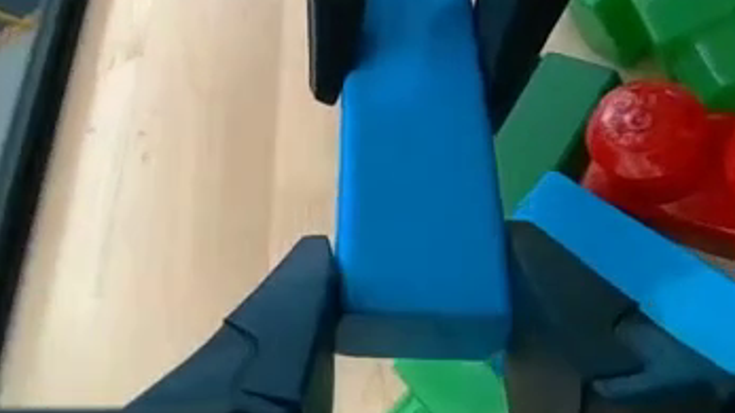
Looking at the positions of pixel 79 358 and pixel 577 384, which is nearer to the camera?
pixel 577 384

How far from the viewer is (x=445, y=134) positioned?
0.353 feet

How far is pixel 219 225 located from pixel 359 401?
9.9 cm

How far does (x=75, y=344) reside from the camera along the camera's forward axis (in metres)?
0.299

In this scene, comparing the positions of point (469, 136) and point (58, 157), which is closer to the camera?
point (469, 136)

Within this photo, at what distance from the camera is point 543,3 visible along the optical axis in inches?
4.37

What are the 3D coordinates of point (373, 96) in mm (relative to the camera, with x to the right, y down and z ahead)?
(1, -18, 111)

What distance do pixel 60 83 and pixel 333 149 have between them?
0.701ft

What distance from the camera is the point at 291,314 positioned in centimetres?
7.7

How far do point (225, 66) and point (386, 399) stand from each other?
0.178 m

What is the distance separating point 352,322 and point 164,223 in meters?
0.223

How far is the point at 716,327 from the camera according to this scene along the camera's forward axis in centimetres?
14.5

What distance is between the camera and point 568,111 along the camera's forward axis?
0.653 feet

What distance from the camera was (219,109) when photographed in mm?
308

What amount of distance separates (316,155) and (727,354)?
0.529 ft

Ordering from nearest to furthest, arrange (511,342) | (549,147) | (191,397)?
(191,397) < (511,342) < (549,147)

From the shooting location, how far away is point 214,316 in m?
0.261

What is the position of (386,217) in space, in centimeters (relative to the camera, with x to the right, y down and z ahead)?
(0.3, 0.1, 9.9)

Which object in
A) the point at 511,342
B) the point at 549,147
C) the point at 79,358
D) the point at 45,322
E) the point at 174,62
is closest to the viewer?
the point at 511,342

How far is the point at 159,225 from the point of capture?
298 mm

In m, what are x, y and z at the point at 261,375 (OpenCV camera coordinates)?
(-0.010, 0.016, 0.065)

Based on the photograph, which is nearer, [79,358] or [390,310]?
[390,310]

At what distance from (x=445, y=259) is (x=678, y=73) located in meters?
0.116
